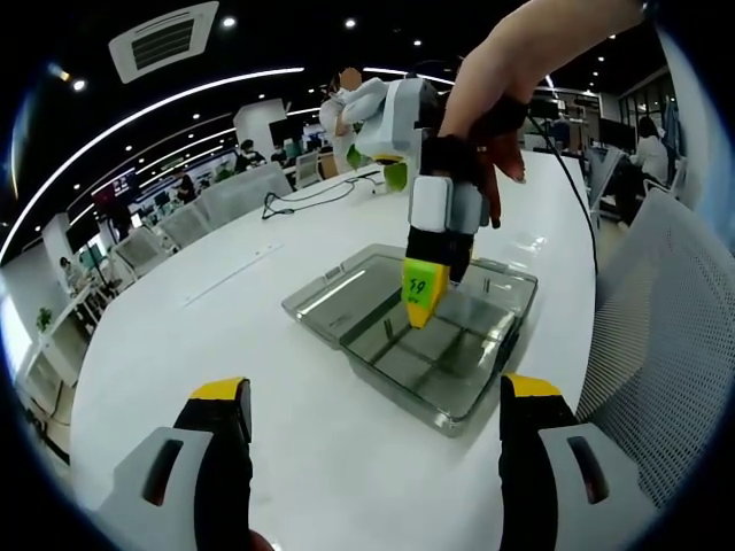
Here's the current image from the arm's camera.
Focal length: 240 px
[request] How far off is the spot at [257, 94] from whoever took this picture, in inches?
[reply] 143 inches
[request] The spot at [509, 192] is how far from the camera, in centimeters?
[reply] 57 centimeters
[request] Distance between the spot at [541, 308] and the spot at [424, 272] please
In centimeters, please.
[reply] 19 centimeters
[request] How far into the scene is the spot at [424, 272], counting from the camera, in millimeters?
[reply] 136 millimeters
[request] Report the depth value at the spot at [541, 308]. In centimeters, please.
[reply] 22 centimeters
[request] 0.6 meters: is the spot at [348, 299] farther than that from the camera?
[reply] no
